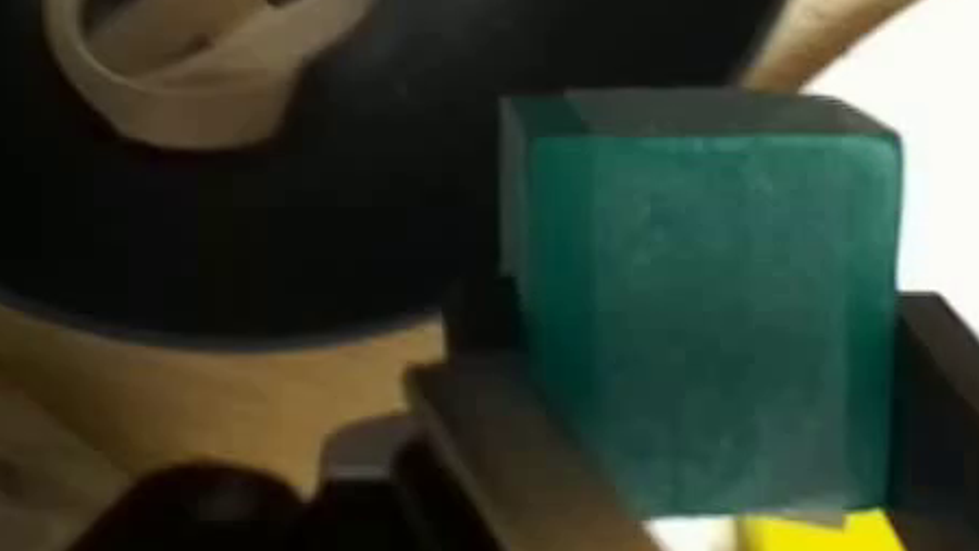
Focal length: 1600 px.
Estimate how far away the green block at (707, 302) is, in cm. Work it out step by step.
Real span ≈ 3.7 cm
Edges: (521, 302), (895, 302)
Span in pixels = 895 − 521 = 374 px
Depth = focal length × real span ÷ span in pixels = 1600 × 3.7 ÷ 374 = 15.8 cm
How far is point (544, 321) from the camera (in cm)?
15.2
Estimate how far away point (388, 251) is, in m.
0.25
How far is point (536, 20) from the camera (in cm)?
27.7
